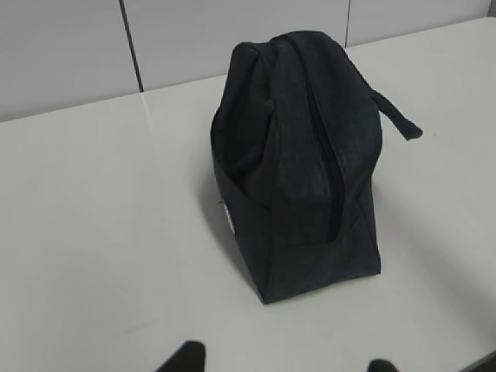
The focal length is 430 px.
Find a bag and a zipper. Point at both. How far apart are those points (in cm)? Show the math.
Bag: pixel (296, 134), depth ≈ 32.9 cm
Zipper: pixel (334, 173), depth ≈ 33.0 cm
Difference in the image plane ≈ 4.2 cm
Depth difference = 33.0 - 32.9 = 0.1 cm
Total distance = sqrt(difference in the image plane^2 + depth difference^2) = sqrt(4.2^2 + 0.1^2) = 4.2 cm
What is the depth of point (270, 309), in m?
0.371
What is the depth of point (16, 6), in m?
0.515
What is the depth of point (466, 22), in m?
0.747
